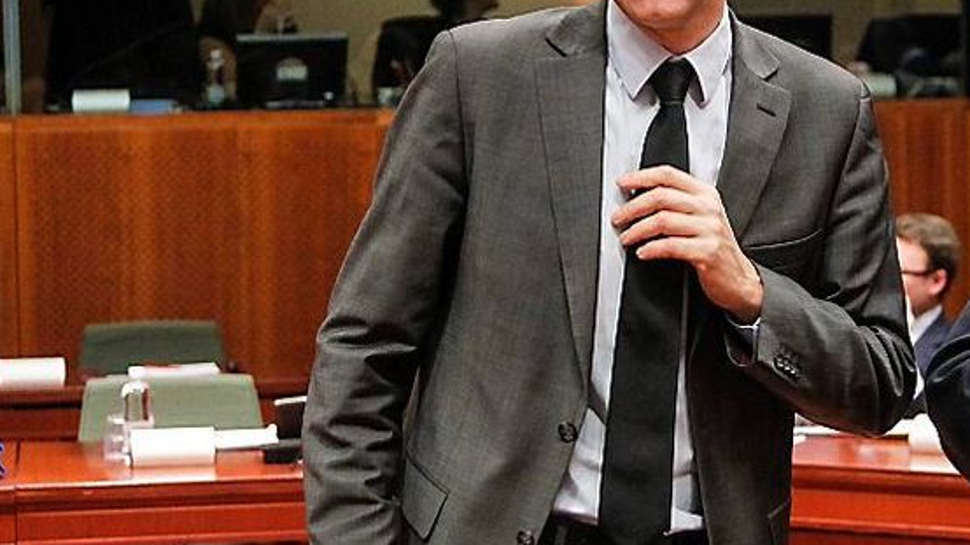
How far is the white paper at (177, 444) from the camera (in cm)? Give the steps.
Edges: (128, 448), (216, 446)
Physical span: about 18.6 cm
Apparent span = sqrt((216 - 128)^2 + (448 - 446)^2) = 88 px
Focal length: about 2310 px
Distance from the camera = focal length * physical span / apparent span = 2310 * 18.6 / 88 = 488.2 cm
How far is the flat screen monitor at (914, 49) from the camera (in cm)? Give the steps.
Edges: (857, 46), (962, 46)
Physical span: about 37.7 cm
Apparent span = 962 - 857 = 105 px
Distance from the camera = focal length * physical span / apparent span = 2310 * 37.7 / 105 = 829.4 cm
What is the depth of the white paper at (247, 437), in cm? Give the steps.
Edges: (215, 444), (279, 439)
Physical span: about 14.2 cm
Apparent span = sqrt((279 - 215)^2 + (444 - 439)^2) = 64 px
Distance from the camera = focal length * physical span / apparent span = 2310 * 14.2 / 64 = 512.5 cm
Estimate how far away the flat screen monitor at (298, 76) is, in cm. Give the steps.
Edges: (234, 71), (348, 71)
Physical span: about 38.9 cm
Apparent span = 348 - 234 = 114 px
Distance from the camera = focal length * physical span / apparent span = 2310 * 38.9 / 114 = 788.2 cm
